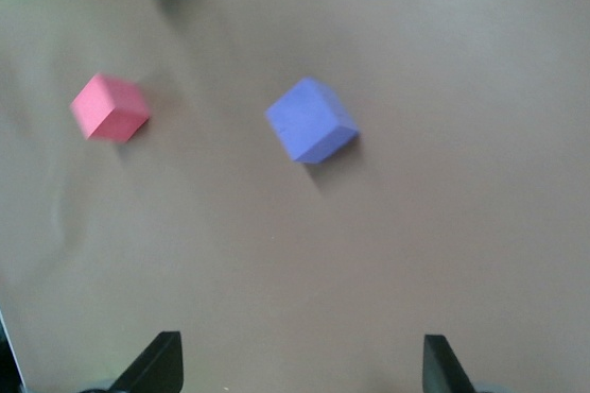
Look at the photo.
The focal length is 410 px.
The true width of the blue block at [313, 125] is 0.076 m.
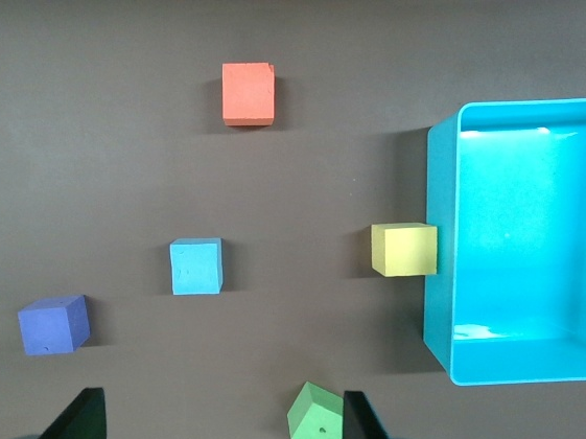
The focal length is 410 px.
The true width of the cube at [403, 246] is 0.076 m.
